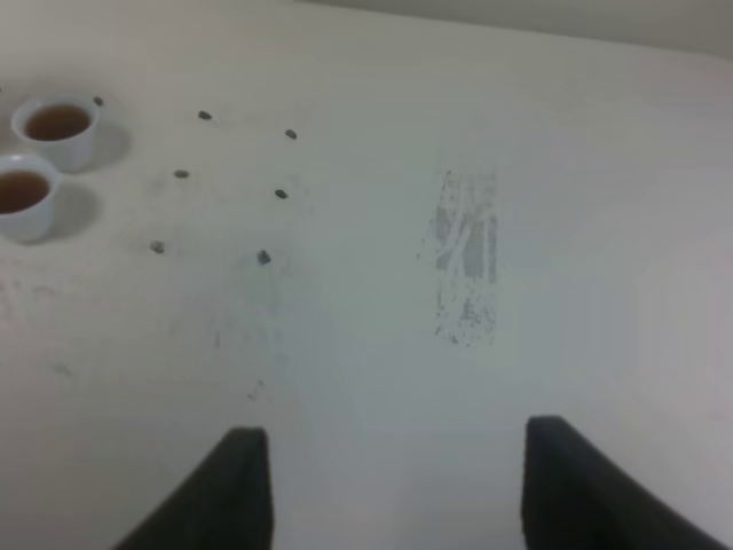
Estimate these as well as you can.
<question>So how far away from us is the point at (714, 465) in this picture in cm? Reply in plain English.</question>
<answer>Somewhere near 40.8 centimetres.</answer>
<question>Which object has the greater depth, the point at (60, 330) or the cups near (56, 124)? Reply in plain English.</question>
<answer>It would be the cups near (56, 124).</answer>
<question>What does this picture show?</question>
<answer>A worn, pale surface with two small white containers of brown liquid at the left, some dark spots or holes, a scuffed grey patch, and two dark gripper fingers at the bottom edge.</answer>
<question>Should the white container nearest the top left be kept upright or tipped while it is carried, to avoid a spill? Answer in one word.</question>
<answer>Upright</answer>
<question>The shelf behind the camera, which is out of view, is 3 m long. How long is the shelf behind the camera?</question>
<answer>3 m long</answer>
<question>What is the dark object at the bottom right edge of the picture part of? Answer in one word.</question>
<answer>Gripper</answer>
